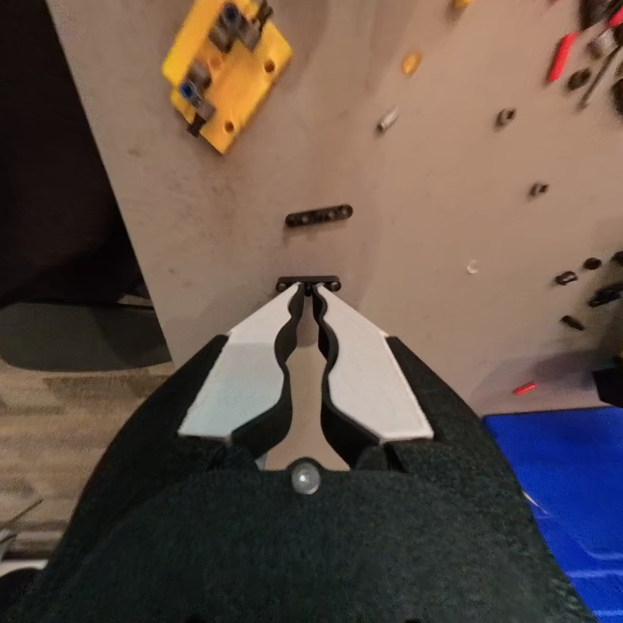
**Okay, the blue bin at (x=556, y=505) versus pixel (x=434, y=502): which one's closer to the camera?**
pixel (x=434, y=502)

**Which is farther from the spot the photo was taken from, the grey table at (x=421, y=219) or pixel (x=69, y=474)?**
pixel (x=69, y=474)

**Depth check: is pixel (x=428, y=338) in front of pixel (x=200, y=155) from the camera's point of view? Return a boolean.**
false

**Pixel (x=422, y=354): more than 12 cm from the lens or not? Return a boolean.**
true

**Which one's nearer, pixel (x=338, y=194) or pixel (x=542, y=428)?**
pixel (x=338, y=194)

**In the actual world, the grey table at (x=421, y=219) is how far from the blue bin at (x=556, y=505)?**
19.6 cm

